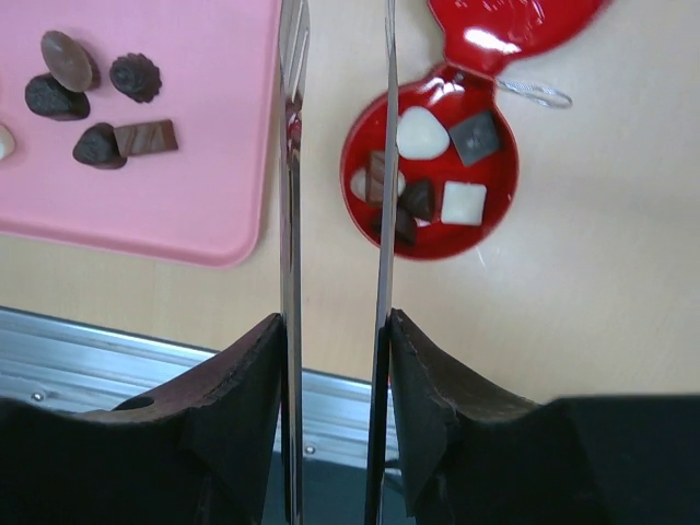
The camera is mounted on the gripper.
<question>In this picture, how far from the camera is the point at (524, 470)? Reply in plain English.</question>
<answer>It's about 4 centimetres away.</answer>
<question>Estimate how far the point at (161, 261) lies from the open round red tin at (494, 220) in the physical scene. Reply in plain English.</question>
<answer>Estimated: 24 centimetres.</answer>
<question>Guess how far the point at (318, 258) is from the lens. Reply in plain English.</question>
<answer>Its depth is about 32 centimetres.</answer>
<question>Which of the two, the point at (245, 313) or the point at (59, 96), is further from the camera? Reply in plain English.</question>
<answer>The point at (245, 313) is deeper.</answer>
<question>What's the spatial distance between the point at (524, 470) and the point at (243, 201)? Reply in plain English.</question>
<answer>Best guess: 29 centimetres.</answer>
<question>Is the distance from the camera to the point at (161, 261) smaller than the distance from the camera to the open round red tin at (494, 220)? Reply YES or NO.</question>
<answer>NO</answer>
